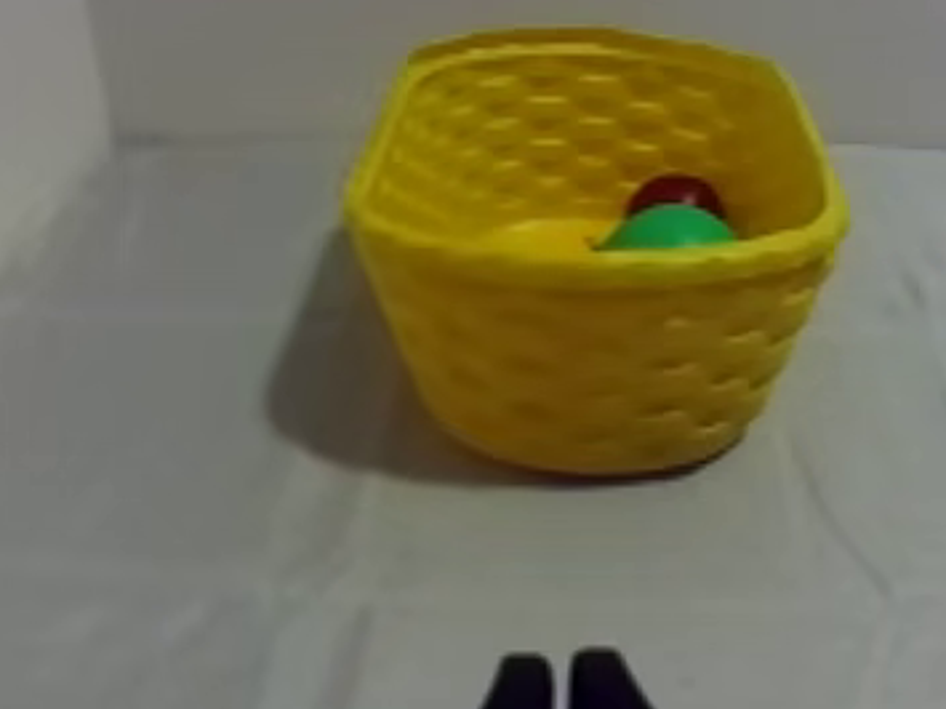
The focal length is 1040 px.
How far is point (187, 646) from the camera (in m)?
0.343
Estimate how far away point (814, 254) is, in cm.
33.7
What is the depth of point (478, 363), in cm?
36.1
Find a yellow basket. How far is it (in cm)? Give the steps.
Position in the image: (595, 358)
Endpoints: (361, 251), (835, 251)
Apparent span = 835 - 361 = 474 px
True span ≈ 16.3 cm
Distance = focal length * true span / apparent span = 1040 * 16.3 / 474 = 35.8 cm
